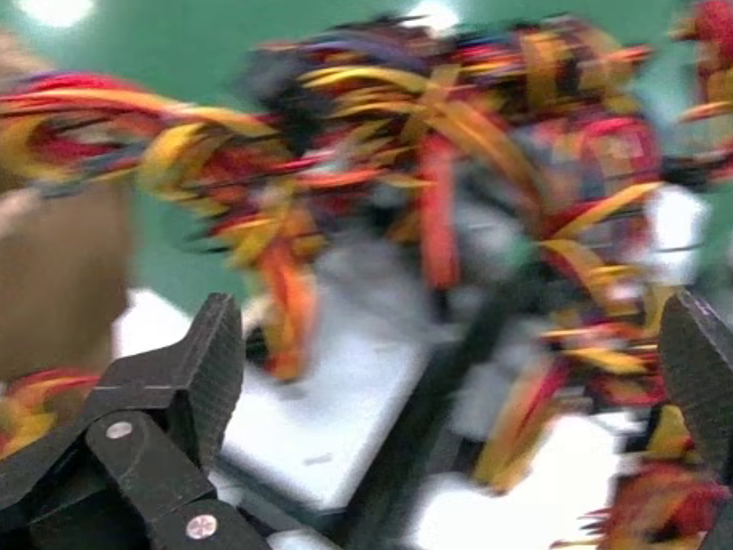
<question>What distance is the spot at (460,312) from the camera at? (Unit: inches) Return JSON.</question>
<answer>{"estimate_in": 10.5}</answer>
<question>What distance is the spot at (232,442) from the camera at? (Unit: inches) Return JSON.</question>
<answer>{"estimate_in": 8.7}</answer>
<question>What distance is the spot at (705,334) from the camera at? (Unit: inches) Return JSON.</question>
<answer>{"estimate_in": 4.9}</answer>
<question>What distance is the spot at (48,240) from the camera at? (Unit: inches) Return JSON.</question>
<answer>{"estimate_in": 11.0}</answer>
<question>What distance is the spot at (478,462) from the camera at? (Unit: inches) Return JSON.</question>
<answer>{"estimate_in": 9.3}</answer>
